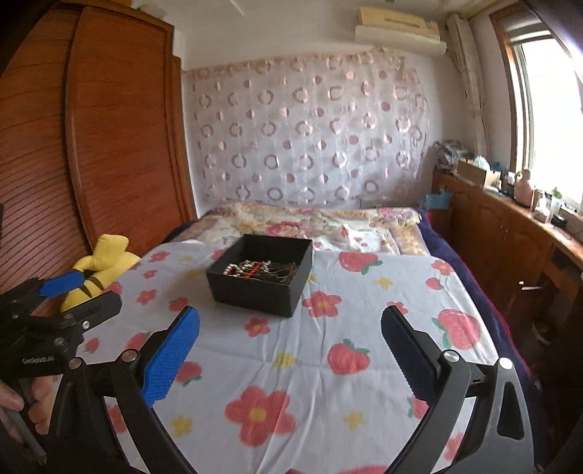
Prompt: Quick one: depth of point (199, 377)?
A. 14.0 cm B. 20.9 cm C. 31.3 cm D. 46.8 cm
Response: B. 20.9 cm

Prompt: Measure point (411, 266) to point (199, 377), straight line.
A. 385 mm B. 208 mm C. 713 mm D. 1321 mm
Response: A. 385 mm

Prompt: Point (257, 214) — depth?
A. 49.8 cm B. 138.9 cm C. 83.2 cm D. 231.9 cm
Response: B. 138.9 cm

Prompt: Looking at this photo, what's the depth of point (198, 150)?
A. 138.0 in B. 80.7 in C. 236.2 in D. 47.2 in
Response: B. 80.7 in

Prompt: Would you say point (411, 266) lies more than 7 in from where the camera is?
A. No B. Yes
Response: B. Yes

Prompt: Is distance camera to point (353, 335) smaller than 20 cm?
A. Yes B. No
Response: B. No

